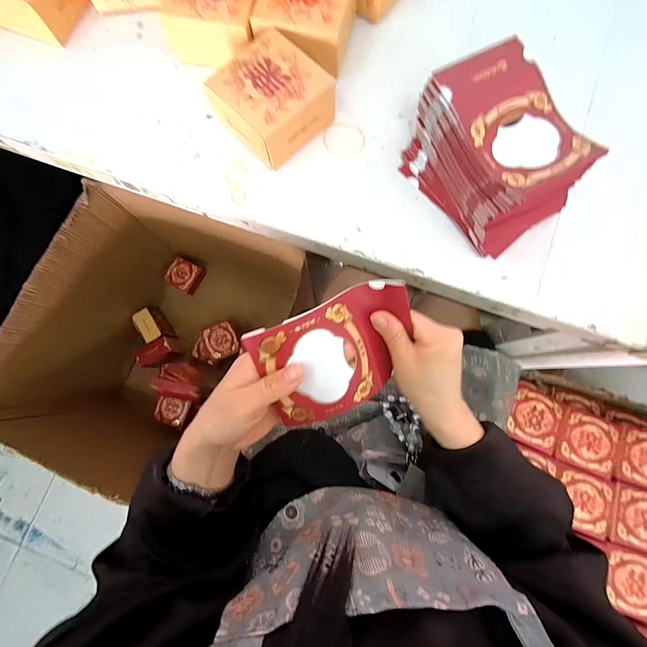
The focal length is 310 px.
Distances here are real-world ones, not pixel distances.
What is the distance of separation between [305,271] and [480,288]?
0.38 meters

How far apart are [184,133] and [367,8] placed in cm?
27.4

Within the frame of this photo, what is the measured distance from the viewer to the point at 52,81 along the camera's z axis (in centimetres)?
39.6

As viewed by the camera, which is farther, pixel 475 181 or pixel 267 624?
pixel 475 181

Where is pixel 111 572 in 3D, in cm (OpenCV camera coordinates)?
(-18.5, 21.7, 27.2)

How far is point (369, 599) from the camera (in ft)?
0.71

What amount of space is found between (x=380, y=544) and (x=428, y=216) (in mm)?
325

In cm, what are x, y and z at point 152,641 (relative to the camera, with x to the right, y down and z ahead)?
(-11.0, 20.4, 20.0)

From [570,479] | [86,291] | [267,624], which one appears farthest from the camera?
[86,291]

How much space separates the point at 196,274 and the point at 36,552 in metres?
1.04

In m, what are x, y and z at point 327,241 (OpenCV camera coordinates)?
(0.004, -0.091, 0.345)

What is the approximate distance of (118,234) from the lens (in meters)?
0.81

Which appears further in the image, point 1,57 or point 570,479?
point 570,479

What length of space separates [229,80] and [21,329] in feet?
2.25

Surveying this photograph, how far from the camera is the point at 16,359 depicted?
661 mm

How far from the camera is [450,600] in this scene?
224 mm

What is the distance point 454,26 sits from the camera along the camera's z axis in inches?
15.52

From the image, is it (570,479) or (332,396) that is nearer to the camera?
(332,396)

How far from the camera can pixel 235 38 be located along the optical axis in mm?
350

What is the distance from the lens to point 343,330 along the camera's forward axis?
0.26 m

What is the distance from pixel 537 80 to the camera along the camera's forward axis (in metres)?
0.31

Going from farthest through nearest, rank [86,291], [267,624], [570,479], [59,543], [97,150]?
[59,543]
[86,291]
[570,479]
[97,150]
[267,624]

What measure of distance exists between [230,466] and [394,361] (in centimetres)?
18.4
